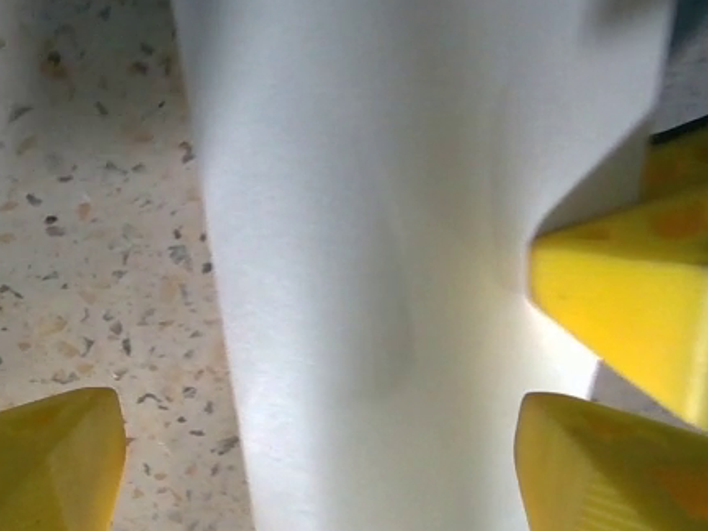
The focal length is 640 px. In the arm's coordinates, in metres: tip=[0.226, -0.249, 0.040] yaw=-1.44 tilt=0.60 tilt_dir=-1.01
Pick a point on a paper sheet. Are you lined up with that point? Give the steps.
Paper sheet: at (350, 90)
Going straight down, the gripper lands at: (230, 341)
Error right in the picture ≈ 0.022 m
Error up in the picture ≈ 0.046 m
Picture right, in the arm's axes = (cos(yaw), sin(yaw)) = (cos(-1.44), sin(-1.44)) = (0.130, -0.991)
Picture up, in the arm's axes = (-sin(yaw), cos(yaw)) = (0.991, 0.130)
Move = error right · picture right + error up · picture up = 0.022 · (0.130, -0.991) + 0.046 · (0.991, 0.130) = (0.048, -0.016) m
Goal = tip + move = (0.226, -0.249) + (0.048, -0.016) = (0.274, -0.265) m
Length of the move = √(0.048² + (-0.016)²) = 0.051 m
Lined up (within 0.02 m)? 0.051 ≥ 0.02, so no
